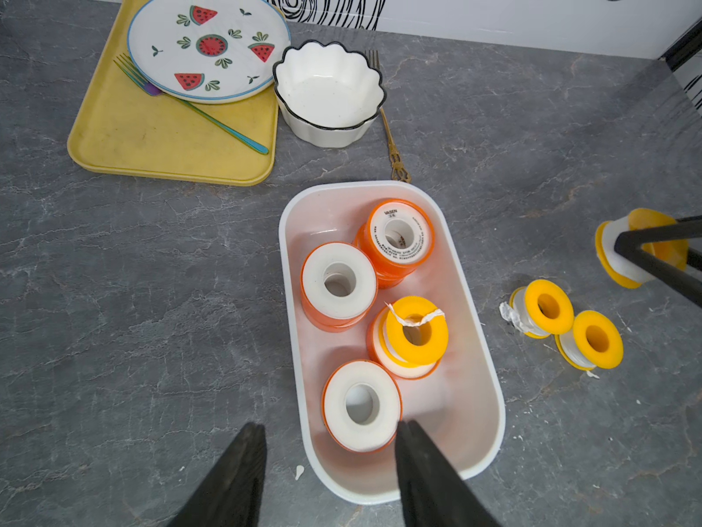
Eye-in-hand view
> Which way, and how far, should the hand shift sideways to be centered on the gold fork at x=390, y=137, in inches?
3.3 inches right.
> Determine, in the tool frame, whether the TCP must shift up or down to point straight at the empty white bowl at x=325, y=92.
Up.
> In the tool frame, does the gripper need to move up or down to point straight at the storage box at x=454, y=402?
Down.
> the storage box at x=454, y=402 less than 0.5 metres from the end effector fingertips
Yes.
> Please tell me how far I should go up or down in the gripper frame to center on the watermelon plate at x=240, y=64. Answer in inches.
5.3 inches up.
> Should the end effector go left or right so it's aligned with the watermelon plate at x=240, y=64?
Left.
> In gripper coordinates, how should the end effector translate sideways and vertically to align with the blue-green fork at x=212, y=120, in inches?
5.7 inches left, 2.9 inches up.
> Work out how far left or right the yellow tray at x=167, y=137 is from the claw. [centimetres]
19.4 centimetres left.
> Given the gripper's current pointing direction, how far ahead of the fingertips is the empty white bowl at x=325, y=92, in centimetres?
Around 40.1 centimetres.
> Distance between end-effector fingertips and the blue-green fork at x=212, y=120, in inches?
Around 14.9 inches.
